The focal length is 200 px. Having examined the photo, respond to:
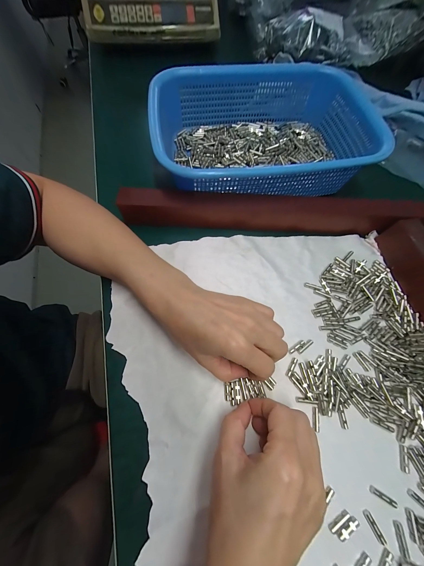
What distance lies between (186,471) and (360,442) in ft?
0.527

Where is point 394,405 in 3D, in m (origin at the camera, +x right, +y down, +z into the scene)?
(0.177, 0.119, 0.192)

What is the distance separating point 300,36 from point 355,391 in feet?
1.707

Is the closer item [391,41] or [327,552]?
[327,552]

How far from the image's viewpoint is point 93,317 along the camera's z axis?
1.340ft

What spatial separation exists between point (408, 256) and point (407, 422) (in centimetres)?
17.3

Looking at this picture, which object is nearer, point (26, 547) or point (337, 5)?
point (26, 547)

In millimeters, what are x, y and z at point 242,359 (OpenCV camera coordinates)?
(24, 59, 153)

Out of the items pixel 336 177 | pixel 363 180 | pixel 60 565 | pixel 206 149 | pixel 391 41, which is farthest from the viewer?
pixel 391 41

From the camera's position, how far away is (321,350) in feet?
0.697

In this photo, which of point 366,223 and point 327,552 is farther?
point 366,223

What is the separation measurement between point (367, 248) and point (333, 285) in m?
0.080

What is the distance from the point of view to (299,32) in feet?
1.042

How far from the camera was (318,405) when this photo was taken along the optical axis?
0.628 ft

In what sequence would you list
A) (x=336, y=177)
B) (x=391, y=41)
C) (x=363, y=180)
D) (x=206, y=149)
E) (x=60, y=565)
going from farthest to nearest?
(x=391, y=41), (x=363, y=180), (x=206, y=149), (x=336, y=177), (x=60, y=565)

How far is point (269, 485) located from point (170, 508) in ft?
0.327

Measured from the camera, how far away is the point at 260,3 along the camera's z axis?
374 mm

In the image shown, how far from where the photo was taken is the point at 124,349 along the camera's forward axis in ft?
0.678

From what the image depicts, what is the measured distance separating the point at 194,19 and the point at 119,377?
655 mm

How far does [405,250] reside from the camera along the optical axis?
0.757 feet

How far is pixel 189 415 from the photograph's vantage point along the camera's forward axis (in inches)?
7.39

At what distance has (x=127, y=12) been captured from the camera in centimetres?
37.5

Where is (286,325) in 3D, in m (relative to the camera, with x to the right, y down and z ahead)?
(0.083, 0.047, 0.222)
